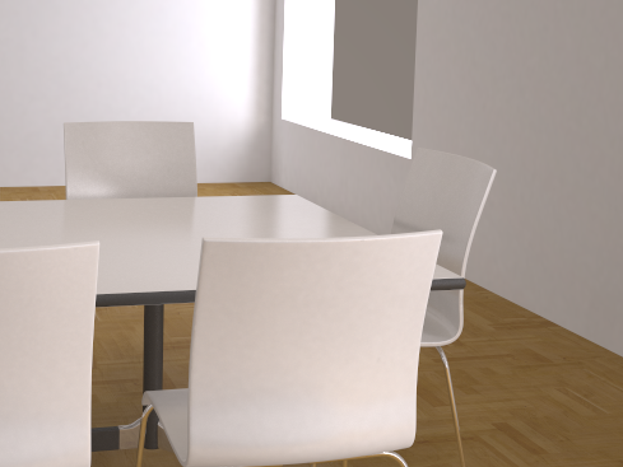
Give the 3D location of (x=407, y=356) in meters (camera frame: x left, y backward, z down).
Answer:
(-0.19, -2.30, 0.24)

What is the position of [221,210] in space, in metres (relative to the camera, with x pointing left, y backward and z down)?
(0.28, -3.47, -0.07)

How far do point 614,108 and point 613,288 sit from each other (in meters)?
0.72

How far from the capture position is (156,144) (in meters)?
4.04

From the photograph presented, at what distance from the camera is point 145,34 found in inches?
327

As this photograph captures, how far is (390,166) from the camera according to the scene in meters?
6.70

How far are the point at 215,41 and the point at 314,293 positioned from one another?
660cm

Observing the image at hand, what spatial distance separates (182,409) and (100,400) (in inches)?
58.4

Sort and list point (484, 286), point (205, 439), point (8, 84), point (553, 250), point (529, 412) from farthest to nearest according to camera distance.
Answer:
point (8, 84) > point (484, 286) > point (553, 250) > point (529, 412) > point (205, 439)

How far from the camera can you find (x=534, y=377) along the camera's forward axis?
14.3 ft

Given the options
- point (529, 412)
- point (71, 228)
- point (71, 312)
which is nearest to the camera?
point (71, 312)

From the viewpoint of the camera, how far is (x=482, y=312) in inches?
206

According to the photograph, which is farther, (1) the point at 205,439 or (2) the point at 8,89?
(2) the point at 8,89

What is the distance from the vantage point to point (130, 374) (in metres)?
4.15

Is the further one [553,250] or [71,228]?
[553,250]

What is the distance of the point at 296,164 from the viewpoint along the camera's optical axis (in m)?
8.28

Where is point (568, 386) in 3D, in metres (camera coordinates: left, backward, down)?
(-0.93, -4.26, 0.55)

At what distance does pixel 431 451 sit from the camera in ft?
11.7

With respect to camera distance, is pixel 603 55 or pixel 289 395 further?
pixel 603 55

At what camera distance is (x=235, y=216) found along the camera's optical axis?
3.37m

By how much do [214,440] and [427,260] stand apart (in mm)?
535

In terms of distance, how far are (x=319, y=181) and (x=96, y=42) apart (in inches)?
78.0

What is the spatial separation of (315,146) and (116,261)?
5225mm
